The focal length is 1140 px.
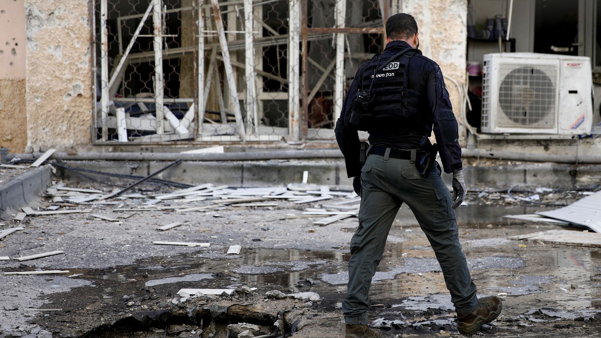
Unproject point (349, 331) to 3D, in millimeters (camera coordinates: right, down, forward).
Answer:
(248, 829, 5824)

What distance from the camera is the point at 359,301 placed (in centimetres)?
584

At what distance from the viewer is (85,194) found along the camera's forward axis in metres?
15.1

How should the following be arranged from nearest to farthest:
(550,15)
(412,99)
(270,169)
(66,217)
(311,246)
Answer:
(412,99) → (311,246) → (66,217) → (270,169) → (550,15)

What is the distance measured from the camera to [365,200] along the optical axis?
609cm

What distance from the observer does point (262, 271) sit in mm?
8578

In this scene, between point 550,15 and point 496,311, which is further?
point 550,15

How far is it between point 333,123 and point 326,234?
7.43 meters

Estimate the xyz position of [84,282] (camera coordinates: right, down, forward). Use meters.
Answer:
(-1.51, 0.79, 7.96)

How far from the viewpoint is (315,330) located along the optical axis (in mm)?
6141

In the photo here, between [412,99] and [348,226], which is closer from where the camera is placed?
[412,99]

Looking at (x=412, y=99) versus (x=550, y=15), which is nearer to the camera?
(x=412, y=99)

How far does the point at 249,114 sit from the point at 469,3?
15.5 ft

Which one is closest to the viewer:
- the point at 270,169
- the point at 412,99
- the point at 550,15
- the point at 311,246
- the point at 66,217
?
the point at 412,99

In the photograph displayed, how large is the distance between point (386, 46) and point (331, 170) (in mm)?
10359

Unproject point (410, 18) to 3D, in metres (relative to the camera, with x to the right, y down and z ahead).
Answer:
(0.59, -0.80, 6.11)

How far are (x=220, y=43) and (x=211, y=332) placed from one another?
10760 millimetres

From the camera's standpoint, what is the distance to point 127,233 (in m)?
11.0

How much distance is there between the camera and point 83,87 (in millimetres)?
16687

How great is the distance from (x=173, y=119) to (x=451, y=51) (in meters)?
4.33

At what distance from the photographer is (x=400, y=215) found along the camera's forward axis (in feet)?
44.0

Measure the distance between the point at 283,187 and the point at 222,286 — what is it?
844 cm

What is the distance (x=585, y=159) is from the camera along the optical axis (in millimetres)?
16687
